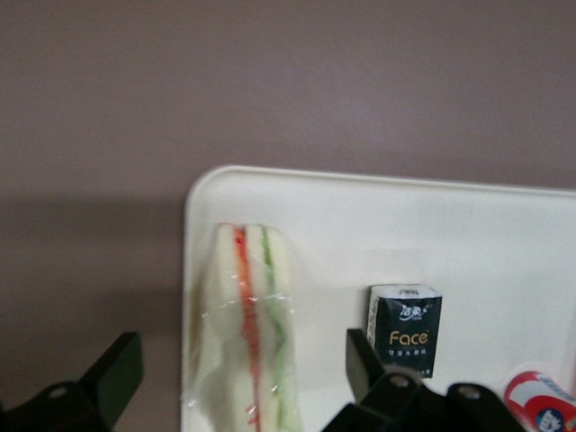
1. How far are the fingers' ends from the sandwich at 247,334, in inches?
Estimated at 2.5 in.
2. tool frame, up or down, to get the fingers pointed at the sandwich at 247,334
Go down.
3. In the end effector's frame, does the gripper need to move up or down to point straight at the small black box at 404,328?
The gripper should go down.
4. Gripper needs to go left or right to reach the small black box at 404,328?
Right for the small black box at 404,328.
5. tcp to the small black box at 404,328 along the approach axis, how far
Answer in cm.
Looks like 10.0 cm.
